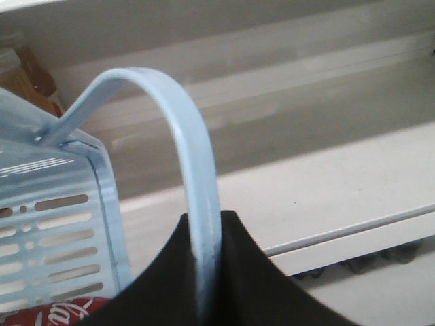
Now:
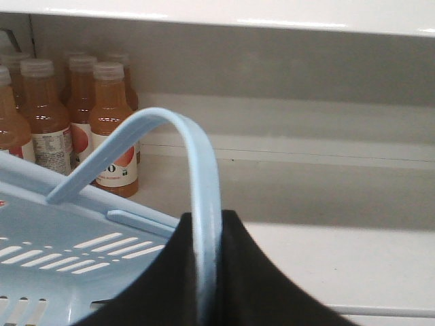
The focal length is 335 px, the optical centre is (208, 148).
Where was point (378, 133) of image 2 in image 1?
[313, 47]
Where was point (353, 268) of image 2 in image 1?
[310, 196]
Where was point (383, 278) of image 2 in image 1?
[339, 198]
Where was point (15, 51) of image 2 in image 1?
out of view
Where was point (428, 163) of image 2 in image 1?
[367, 64]
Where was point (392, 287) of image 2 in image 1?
[349, 205]
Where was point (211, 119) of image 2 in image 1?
hidden
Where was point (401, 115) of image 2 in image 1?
[332, 23]
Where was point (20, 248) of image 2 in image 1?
out of view
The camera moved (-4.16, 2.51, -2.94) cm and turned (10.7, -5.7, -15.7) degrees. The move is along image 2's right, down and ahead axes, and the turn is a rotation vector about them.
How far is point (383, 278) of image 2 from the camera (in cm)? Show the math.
Same point in image 1: (339, 198)
Lens distortion: small
Corrected for the turn = (339, 198) rotated by (-10.7, 5.7, 15.7) degrees = (358, 311)
Disparity in y = 311 - 278 = 33 px
Pixels from centre = 311 - 148 = 163 px
Depth = (focal length × move down - pixels from centre × move ahead) / disparity = (335 × 2.51 - 163 × (-2.94)) / 33 = (840.85 - (-479.22)) / 33 = 1320.07 / 33 = 40.0 cm
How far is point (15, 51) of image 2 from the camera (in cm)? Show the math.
Same point in image 1: out of view, so can't triangulate
Depth ≈ 53.5 cm
